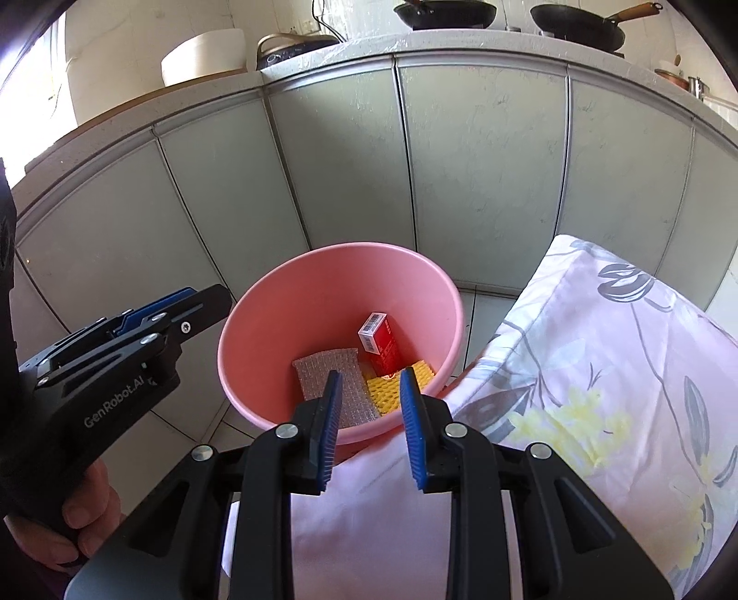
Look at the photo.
What's the camera's distance to the spot at (572, 194)? Depth: 53.4 centimetres.
Find the depth of the spot at (317, 137). It's roughly 67.8 centimetres from the lens.
Which one is more in the foreground, the spot at (399, 252) or the spot at (501, 333)? the spot at (501, 333)
What's the 3D distance the spot at (317, 137) to the spot at (460, 248)? It comes to 51.2 centimetres.
Need depth of the spot at (267, 369) from the camera. It's about 30.8 centimetres away.
distance from camera to the spot at (460, 248)? It's about 78.3 centimetres away.
What depth does the camera see the spot at (141, 261) at? About 42.2 centimetres.
